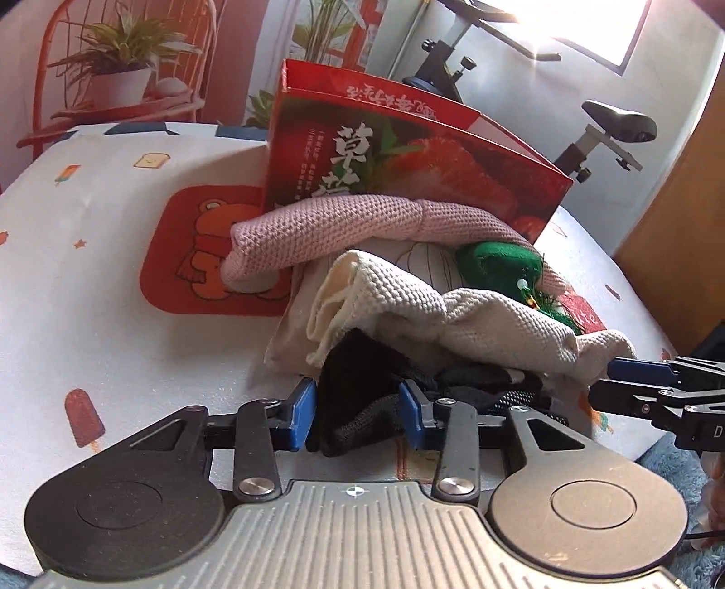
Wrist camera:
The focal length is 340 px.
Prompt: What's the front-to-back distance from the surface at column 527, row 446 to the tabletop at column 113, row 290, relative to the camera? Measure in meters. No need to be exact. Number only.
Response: 0.13

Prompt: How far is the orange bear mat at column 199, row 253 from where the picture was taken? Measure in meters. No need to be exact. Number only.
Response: 0.25

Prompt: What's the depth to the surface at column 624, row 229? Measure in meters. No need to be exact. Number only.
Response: 0.93

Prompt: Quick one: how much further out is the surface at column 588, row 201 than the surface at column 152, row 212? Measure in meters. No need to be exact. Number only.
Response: 0.73

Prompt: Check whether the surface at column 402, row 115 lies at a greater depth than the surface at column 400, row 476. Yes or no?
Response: Yes.

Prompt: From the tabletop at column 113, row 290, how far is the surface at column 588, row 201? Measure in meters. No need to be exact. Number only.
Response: 1.36

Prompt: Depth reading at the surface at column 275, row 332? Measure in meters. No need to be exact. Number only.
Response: 0.20

